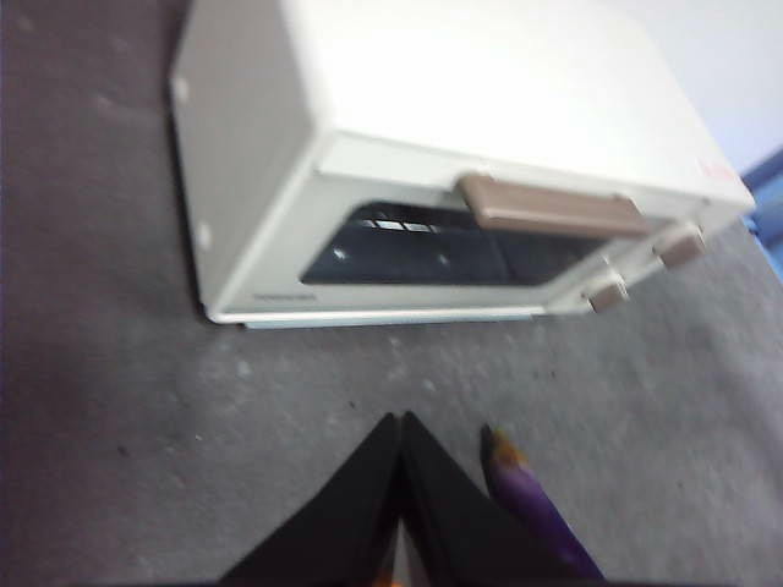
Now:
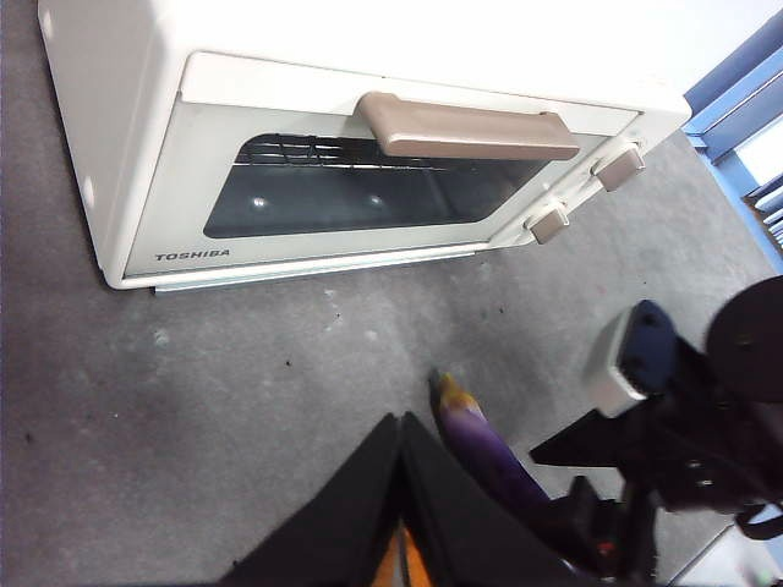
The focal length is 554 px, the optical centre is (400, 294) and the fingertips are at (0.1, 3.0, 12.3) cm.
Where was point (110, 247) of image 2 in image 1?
[218, 285]
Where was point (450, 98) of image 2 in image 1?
[538, 181]
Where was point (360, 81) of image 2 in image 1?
[463, 163]
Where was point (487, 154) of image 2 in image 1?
[563, 230]
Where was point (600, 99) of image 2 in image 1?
[669, 187]
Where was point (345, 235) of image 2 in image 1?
[414, 290]
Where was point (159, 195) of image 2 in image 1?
[273, 245]
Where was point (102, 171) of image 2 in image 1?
[223, 220]
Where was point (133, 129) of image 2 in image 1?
[267, 190]
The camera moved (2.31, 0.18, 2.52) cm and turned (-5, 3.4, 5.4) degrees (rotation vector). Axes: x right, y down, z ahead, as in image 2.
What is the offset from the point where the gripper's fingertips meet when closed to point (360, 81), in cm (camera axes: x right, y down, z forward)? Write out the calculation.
Same point in image 1: (463, 163)
Lens distortion: small
With the camera's turn undone = (463, 163) rotated by (5, -3.4, -5.4) degrees = (416, 108)
Shift in x = 416 - 360 = 56 px
Pixels from centre = 416 - 400 = 16 px
Depth = (focal length * move right - pixels from centre * move ahead) / shift = (554 * 2.31 - 16 * 2.52) / 56 = (1279.74 - 40.32) / 56 = 1239.42 / 56 = 22.1 cm
Right of the camera = (x - centre x) * depth / focal length = (360 - 400) * 22.1 / 554 = -1.6 cm
Down from the camera = (y - centre y) * depth / focal length = (81 - 294) * 22.1 / 554 = -8.5 cm
From the fingertips = (right, down, depth) - fingertips = (-1.6, -8.5, 22.1) - (0.1, 3.0, 12.3) = (-1.7, -11.5, 9.8) cm
Would the fingertips close on that exact spot? no
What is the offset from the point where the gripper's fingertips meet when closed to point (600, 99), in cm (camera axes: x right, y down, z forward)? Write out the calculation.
Same point in image 1: (669, 187)
Lens distortion: small
With the camera's turn undone = (669, 187) rotated by (5, -3.4, -5.4) degrees = (622, 116)
Shift in x = 622 - 600 = 22 px
Pixels from centre = 622 - 400 = 222 px
Depth = (focal length * move right - pixels from centre * move ahead) / shift = (554 * 2.31 - 222 * 2.52) / 22 = (1279.74 - 559.44) / 22 = 720.3 / 22 = 32.7 cm
Right of the camera = (x - centre x) * depth / focal length = (600 - 400) * 32.7 / 554 = 11.8 cm
Down from the camera = (y - centre y) * depth / focal length = (99 - 294) * 32.7 / 554 = -11.5 cm
From the fingertips = (right, down, depth) - fingertips = (11.8, -11.5, 32.7) - (0.1, 3.0, 12.3) = (11.7, -14.5, 20.4) cm
Would the fingertips close on that exact spot? no
